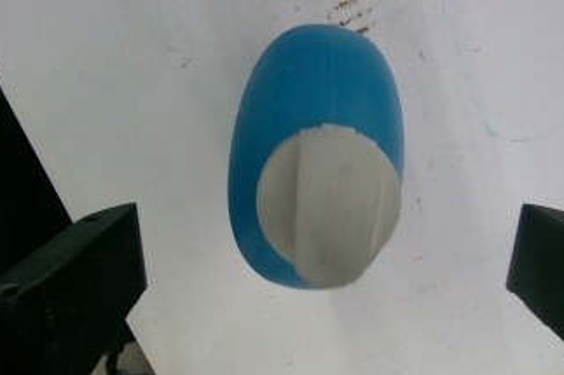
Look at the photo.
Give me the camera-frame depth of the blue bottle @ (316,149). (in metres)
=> Approximately 0.078 metres.
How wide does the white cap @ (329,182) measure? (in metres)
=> Roughly 0.031 metres.
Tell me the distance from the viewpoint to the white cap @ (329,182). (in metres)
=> Its depth is about 0.076 metres.
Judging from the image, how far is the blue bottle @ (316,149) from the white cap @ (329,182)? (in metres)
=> My estimate is 0.008 metres.
